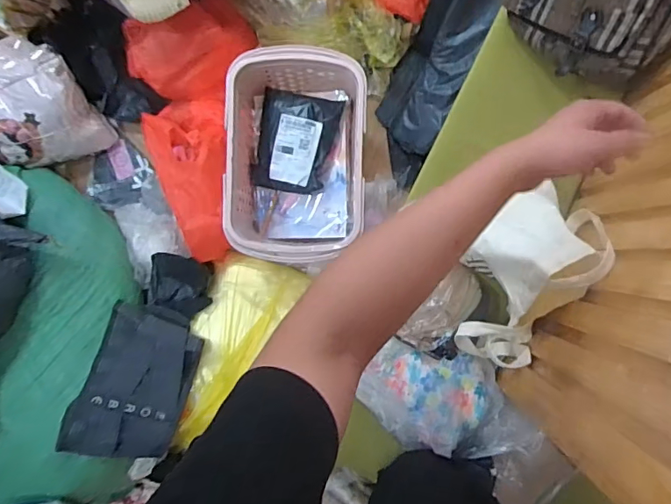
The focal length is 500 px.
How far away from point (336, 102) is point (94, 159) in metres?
0.666

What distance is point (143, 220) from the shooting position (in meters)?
1.324

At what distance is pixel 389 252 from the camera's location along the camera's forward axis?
40.3cm

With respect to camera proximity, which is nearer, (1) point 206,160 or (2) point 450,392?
(2) point 450,392

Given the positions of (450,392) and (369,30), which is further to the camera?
(369,30)

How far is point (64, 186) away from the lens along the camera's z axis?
1317 millimetres

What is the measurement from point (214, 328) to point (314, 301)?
0.924m

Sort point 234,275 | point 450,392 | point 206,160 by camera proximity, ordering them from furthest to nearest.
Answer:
point 234,275 → point 206,160 → point 450,392

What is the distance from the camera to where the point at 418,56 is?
1.246 m

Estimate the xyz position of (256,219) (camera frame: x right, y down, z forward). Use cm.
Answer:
(-19.2, -7.9, 124.3)

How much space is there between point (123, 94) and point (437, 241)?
116.9 cm

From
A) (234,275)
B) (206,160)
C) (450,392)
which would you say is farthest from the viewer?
(234,275)

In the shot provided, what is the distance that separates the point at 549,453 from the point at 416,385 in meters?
0.275

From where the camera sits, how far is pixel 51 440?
1191mm

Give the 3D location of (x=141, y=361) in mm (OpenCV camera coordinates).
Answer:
(-452, 256, 1199)

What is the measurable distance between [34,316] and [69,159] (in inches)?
16.20

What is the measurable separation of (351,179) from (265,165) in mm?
214

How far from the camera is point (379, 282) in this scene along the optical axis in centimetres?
39.9

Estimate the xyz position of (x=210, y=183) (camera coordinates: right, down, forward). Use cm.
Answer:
(-28.5, -15.5, 116.1)

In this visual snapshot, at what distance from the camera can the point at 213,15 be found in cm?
119.0

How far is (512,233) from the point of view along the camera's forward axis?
0.736m

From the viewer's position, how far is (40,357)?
1.191 m
